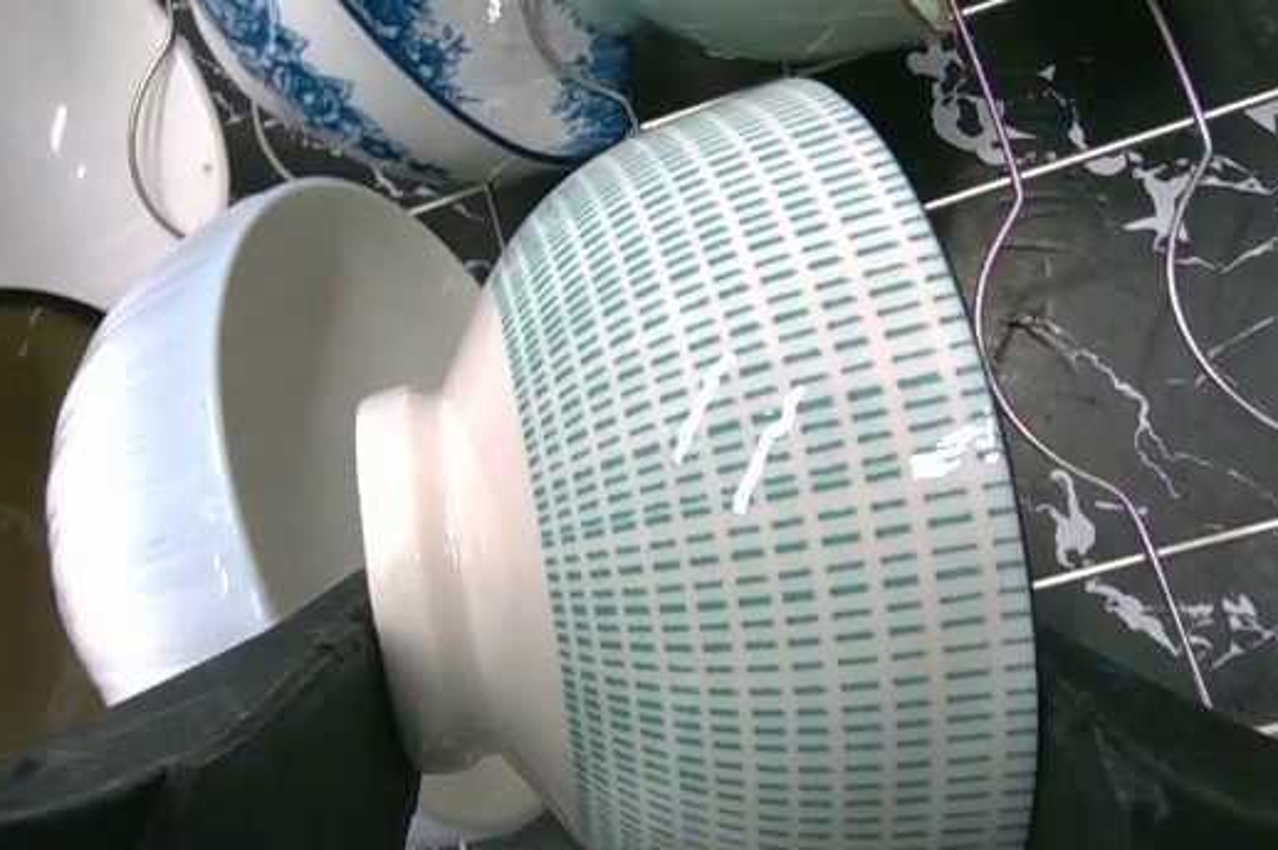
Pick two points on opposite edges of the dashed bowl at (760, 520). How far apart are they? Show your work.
Real span ≈ 6.0 cm
Opposite edges: (376, 623), (1010, 480)
Span in the image = sqrt((1010 - 376)^2 + (623 - 480)^2) = 650 px
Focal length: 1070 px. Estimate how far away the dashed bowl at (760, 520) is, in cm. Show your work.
Depth = focal length * real span / span in the image = 1070 * 6.0 / 650 = 9.9 cm
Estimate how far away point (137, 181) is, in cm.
28.0
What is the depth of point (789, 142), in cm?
10.6
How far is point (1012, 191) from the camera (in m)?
0.271
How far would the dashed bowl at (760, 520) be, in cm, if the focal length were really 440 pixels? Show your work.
Depth = focal length * real span / span in the image = 440 * 6.0 / 650 = 4.1 cm
